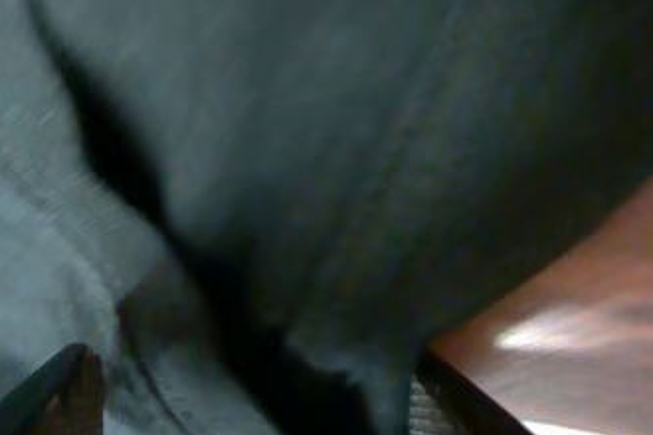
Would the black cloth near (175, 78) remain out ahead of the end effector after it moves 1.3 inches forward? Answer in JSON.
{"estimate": false}
